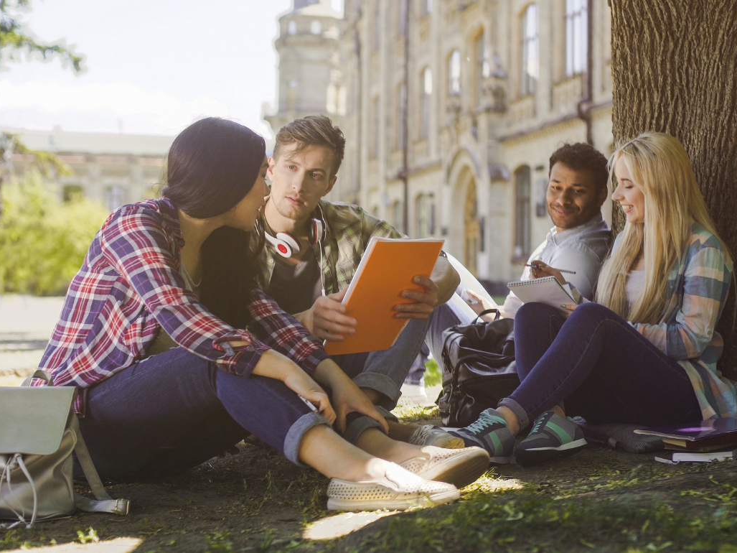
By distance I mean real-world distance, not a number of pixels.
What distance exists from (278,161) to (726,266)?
6.88 ft

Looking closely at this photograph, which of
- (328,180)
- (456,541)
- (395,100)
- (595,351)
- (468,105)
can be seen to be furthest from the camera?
(395,100)

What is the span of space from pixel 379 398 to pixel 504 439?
1.86 feet

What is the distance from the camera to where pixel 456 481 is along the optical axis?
8.15 ft

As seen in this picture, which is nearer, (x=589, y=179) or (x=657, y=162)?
(x=657, y=162)

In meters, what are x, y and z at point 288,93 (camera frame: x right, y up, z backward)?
(-5.08, 11.60, -48.55)

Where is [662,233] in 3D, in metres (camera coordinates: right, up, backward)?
(1.28, 0.19, -3.37)

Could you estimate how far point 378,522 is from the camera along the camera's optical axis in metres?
2.09

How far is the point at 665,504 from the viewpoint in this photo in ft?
6.84

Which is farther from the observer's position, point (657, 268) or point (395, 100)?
point (395, 100)

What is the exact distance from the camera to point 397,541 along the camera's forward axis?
1908 mm

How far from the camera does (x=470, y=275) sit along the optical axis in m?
5.42

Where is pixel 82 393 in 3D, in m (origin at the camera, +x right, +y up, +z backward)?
(-0.97, -0.39, -2.59)

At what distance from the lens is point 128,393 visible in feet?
8.35

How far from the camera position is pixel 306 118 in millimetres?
3798

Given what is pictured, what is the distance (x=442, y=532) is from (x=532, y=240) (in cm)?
1894

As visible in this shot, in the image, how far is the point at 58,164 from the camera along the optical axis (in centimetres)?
1491

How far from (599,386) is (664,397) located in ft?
0.90

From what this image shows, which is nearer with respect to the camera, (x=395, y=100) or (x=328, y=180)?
(x=328, y=180)

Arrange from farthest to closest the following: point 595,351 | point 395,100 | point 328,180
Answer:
point 395,100 → point 328,180 → point 595,351

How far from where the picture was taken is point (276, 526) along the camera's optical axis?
7.87 feet

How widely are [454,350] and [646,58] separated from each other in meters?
1.89

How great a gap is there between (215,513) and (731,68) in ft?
10.4
